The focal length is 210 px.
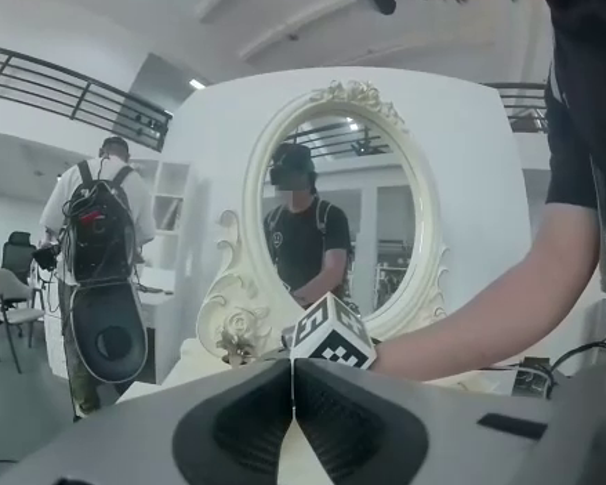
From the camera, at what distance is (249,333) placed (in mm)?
378

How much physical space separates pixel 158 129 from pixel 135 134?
1.388ft

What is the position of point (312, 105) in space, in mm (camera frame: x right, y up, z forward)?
(29, 348, 487)

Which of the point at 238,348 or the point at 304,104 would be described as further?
the point at 304,104

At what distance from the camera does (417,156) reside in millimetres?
572

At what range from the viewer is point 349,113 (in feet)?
1.819

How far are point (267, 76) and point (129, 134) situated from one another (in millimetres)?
2620

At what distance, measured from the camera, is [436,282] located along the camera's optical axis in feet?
1.749

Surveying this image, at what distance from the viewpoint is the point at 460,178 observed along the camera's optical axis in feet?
2.631

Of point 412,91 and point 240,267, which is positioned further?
point 412,91

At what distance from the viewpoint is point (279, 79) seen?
171.8 centimetres

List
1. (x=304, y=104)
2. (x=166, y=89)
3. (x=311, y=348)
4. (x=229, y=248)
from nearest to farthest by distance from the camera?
1. (x=311, y=348)
2. (x=229, y=248)
3. (x=304, y=104)
4. (x=166, y=89)

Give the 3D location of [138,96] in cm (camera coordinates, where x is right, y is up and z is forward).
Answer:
(-285.5, 272.9, 269.7)

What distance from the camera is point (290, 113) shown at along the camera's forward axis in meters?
0.464

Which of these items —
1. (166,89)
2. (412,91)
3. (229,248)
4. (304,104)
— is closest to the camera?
(229,248)

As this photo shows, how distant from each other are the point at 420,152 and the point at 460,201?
0.392m

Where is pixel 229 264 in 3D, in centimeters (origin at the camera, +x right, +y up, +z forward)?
(-14.5, -4.3, 39.6)

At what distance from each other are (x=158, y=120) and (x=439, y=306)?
4569 mm

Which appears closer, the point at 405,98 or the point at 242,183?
the point at 242,183

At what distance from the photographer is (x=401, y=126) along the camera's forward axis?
55.7cm

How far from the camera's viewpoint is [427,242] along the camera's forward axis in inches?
21.68

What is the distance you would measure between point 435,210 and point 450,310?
1.398ft

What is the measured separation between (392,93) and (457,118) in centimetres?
40.8
